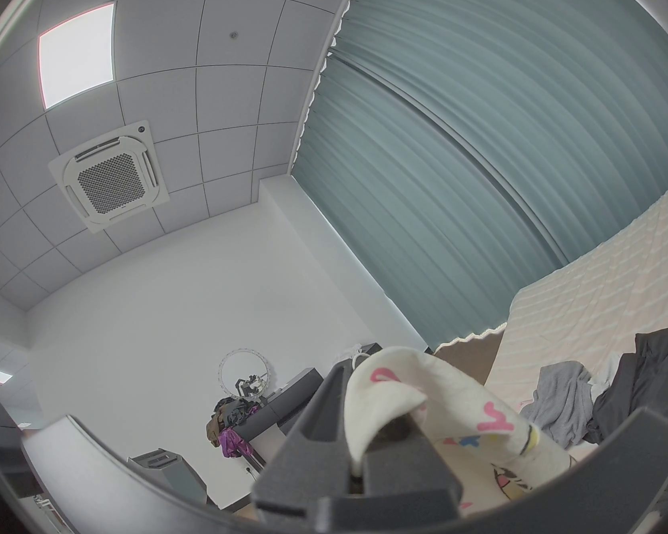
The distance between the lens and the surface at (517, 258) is 1.1 meters.
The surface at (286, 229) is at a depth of 2.4 meters.
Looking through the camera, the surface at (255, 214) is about 2.7 meters away.
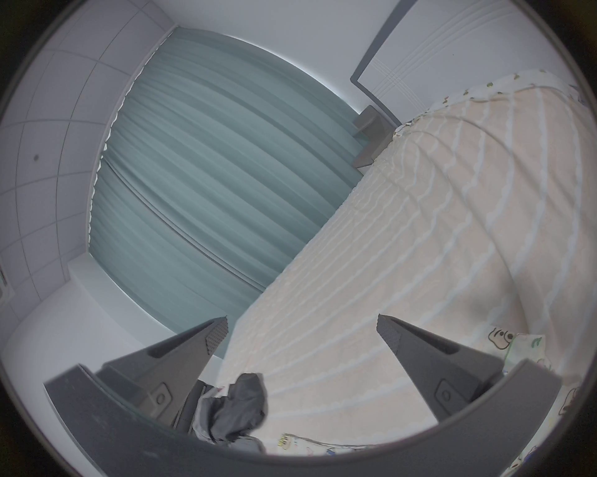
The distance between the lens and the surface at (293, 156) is 1.2 meters.
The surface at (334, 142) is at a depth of 1.1 meters.
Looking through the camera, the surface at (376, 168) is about 0.7 meters away.
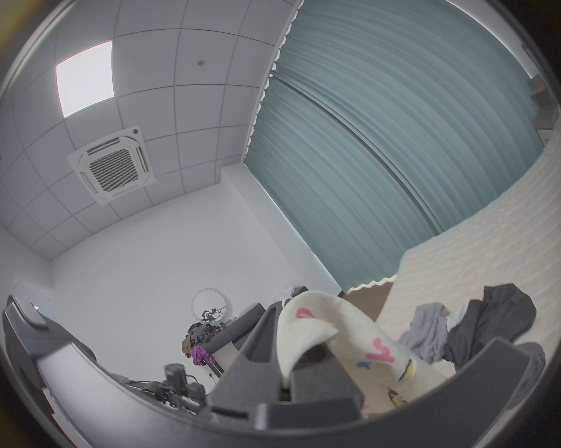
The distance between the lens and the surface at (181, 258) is 1.9 meters.
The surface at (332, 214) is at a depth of 1.8 meters.
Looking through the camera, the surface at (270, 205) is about 2.5 meters away.
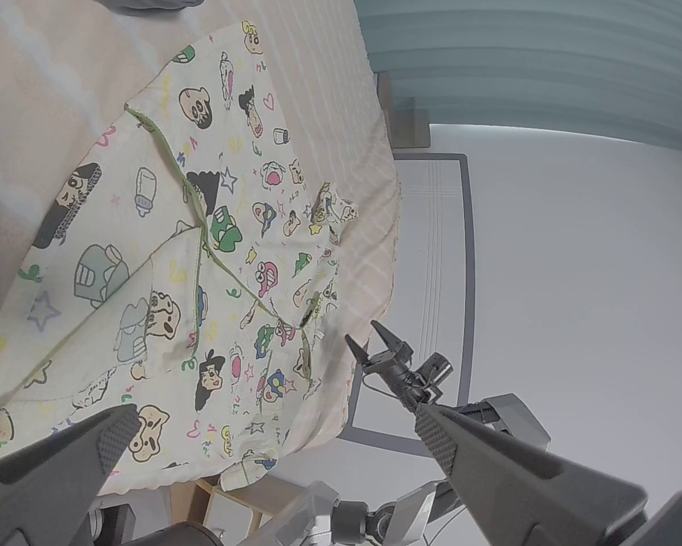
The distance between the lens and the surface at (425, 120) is 1.7 meters.
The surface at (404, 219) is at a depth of 1.4 meters.
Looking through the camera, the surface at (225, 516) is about 0.8 meters away.
